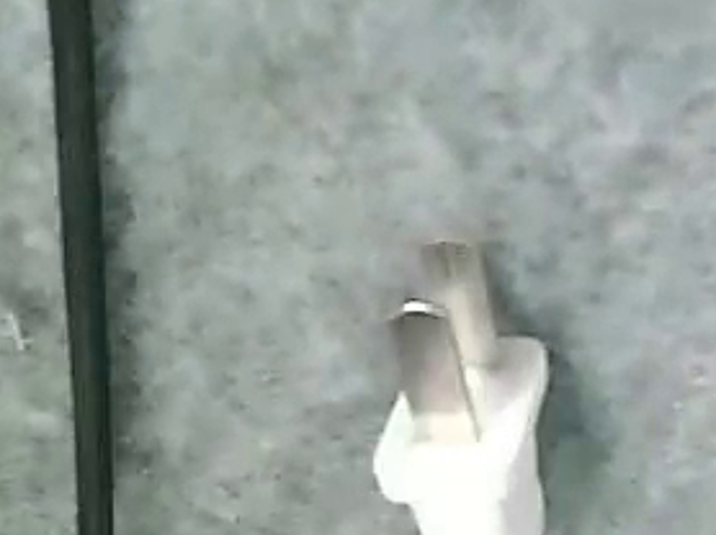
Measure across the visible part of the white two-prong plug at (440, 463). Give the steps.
Real size ≈ 1.8 cm
Edges: (374, 466), (536, 461)
Apparent size = √((536 - 374)² + (466 - 461)²) = 162 px
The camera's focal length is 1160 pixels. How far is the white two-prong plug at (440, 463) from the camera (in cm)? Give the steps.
Depth = focal length × real size / apparent size = 1160 × 1.8 / 162 = 12.9 cm
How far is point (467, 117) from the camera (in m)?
0.121
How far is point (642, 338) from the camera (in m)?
0.127
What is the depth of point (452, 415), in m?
0.124
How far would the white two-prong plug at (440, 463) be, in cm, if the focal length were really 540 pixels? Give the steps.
Depth = focal length × real size / apparent size = 540 × 1.8 / 162 = 6.0 cm
